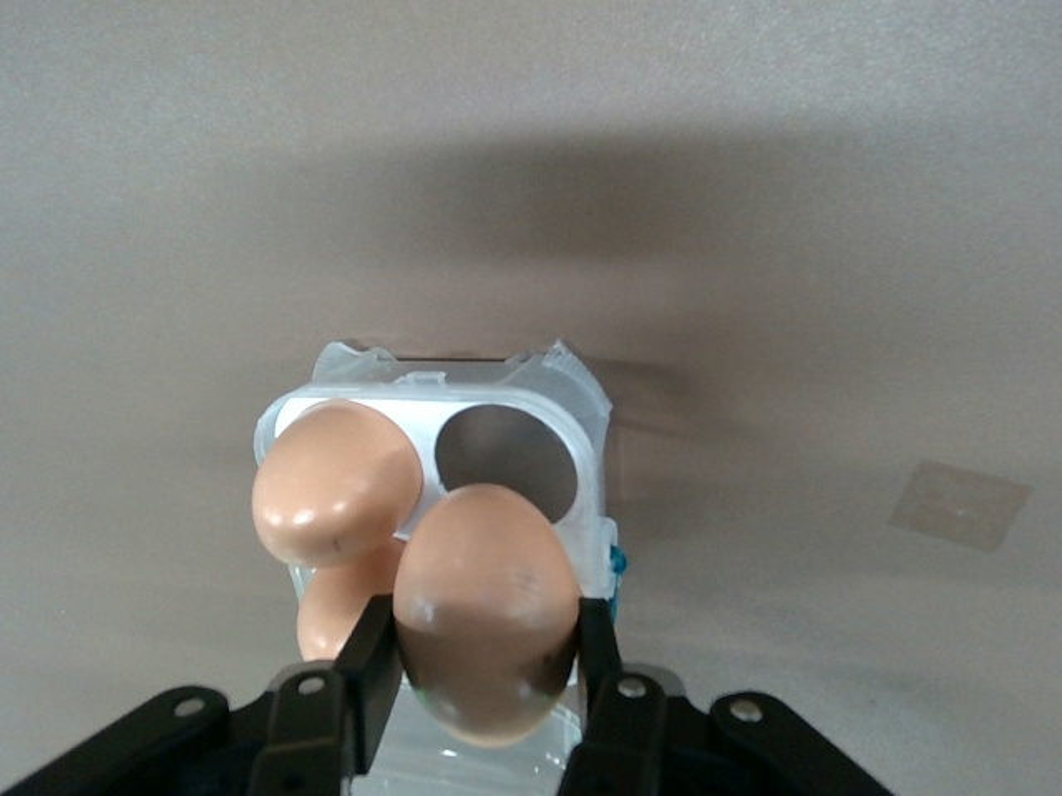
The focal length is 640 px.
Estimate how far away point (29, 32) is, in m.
0.192
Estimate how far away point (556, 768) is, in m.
0.206
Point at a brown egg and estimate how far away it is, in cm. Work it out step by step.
Location: (485, 584)
Endpoints: (473, 743), (496, 487)
Apparent span = sqrt((496 - 473)^2 + (743 - 487)^2) = 257 px
True span ≈ 5.6 cm
Distance = focal length * true span / apparent span = 640 * 5.6 / 257 = 13.9 cm
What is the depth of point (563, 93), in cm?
16.3
